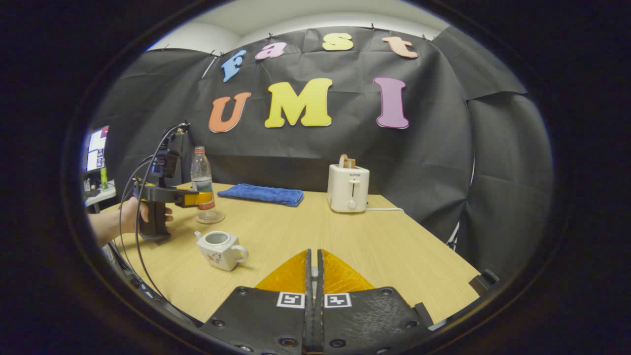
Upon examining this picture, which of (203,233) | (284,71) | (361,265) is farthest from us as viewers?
(284,71)

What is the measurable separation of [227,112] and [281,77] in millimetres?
460

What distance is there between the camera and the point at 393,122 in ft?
2.052

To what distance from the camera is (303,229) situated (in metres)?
0.424

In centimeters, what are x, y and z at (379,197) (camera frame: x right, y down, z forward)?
(33.3, 2.7, 76.3)

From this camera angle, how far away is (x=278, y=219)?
0.480 meters

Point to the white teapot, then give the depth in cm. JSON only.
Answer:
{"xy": [220, 249], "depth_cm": 20.0}

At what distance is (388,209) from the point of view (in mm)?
584

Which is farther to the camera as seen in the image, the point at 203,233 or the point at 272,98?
the point at 272,98

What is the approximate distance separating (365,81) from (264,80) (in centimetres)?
63.2

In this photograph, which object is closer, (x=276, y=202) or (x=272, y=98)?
(x=276, y=202)

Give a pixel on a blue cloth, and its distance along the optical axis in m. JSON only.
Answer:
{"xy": [261, 193], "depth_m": 0.666}

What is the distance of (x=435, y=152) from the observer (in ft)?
1.976

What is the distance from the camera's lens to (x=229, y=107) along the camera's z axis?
2.860 ft

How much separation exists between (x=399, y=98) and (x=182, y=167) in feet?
5.436

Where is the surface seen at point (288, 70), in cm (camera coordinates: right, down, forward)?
(-14.8, -85.4, 72.0)

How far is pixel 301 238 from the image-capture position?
0.370 m

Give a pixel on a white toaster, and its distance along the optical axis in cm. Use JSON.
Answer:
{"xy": [348, 188], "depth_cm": 53.9}

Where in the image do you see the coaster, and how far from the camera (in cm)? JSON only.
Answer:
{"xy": [211, 218], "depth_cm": 40.8}

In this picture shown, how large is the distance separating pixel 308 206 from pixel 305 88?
0.711 meters

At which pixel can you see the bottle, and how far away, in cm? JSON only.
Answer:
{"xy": [201, 177], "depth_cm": 36.4}

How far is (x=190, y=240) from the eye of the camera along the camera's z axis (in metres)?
0.283
